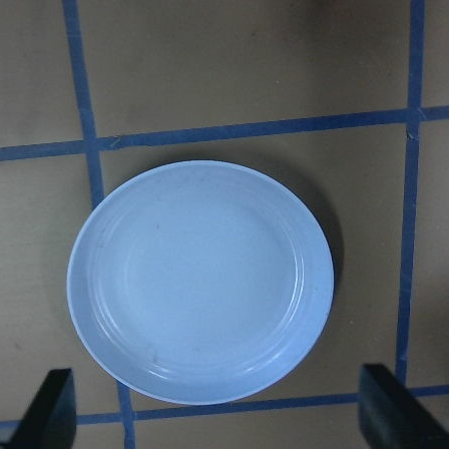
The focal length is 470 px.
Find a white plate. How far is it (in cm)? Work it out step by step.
Location: (200, 284)
Edge pixels: (67, 282), (333, 282)
Size in the image = 333 - 67 = 266 px
Real size ~ 20.0 cm
Distance from the camera = focal length * real size / size in the image = 470 * 20.0 / 266 = 35.3 cm
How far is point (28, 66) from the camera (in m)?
0.332
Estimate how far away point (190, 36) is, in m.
0.327
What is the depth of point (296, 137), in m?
0.346
